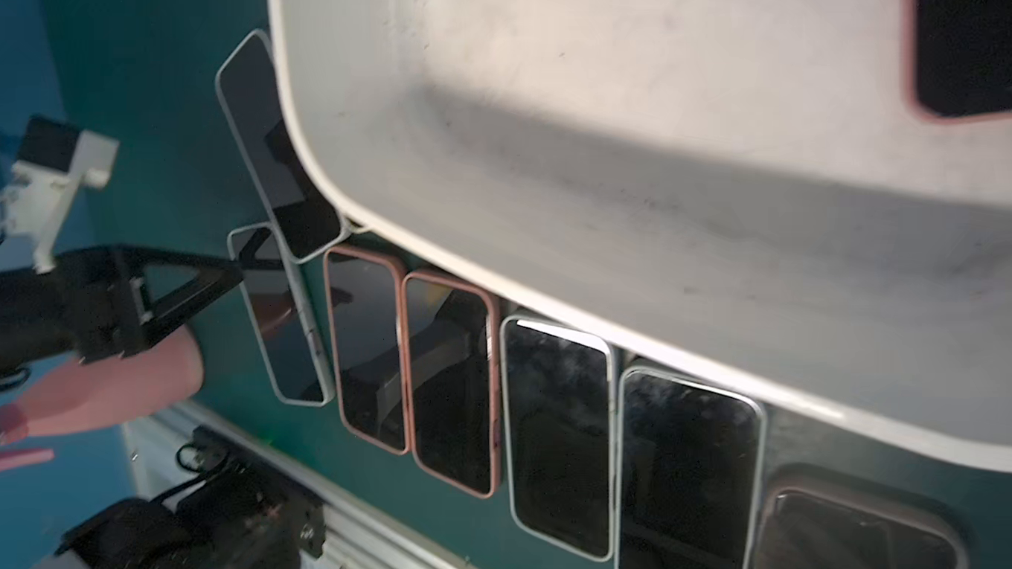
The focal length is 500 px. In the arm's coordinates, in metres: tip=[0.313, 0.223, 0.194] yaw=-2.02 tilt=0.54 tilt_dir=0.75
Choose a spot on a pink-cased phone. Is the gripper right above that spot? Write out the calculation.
Pink-cased phone: at (391, 263)
Where the gripper would land: (661, 349)
Gap right in the picture ≈ -0.202 m
Gap up in the picture ≈ -0.013 m, after correcting for the viewing angle (in raw pixels, the point is above the landing spot)
Picture right, in the arm's axes = (cos(yaw), sin(yaw)) = (cos(-2.02), sin(-2.02)) = (-0.434, -0.901)
Picture up, in the arm's axes = (-sin(yaw), cos(yaw)) = (0.901, -0.434)
Move = gap right * picture right + gap up * picture up = -0.202 * (-0.434, -0.901) + (-0.013) * (0.901, -0.434) = (0.076, 0.188) m
Target = tip + move = (0.313, 0.223) + (0.076, 0.188) = (0.389, 0.411) m
Length of the move = sqrt(0.076^2 + 0.188^2) = 0.203 m
Lined up (within 0.02 m)? 0.203 >= 0.02, so no
